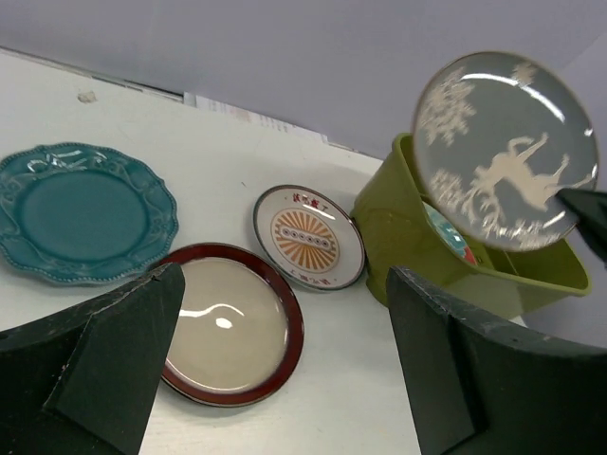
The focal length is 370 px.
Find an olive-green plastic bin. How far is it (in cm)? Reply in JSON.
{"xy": [510, 284], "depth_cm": 52.6}
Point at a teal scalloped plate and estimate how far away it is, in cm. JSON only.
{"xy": [89, 215], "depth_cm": 44.0}
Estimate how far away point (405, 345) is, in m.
0.124
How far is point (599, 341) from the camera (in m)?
0.699
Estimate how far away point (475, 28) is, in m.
0.706
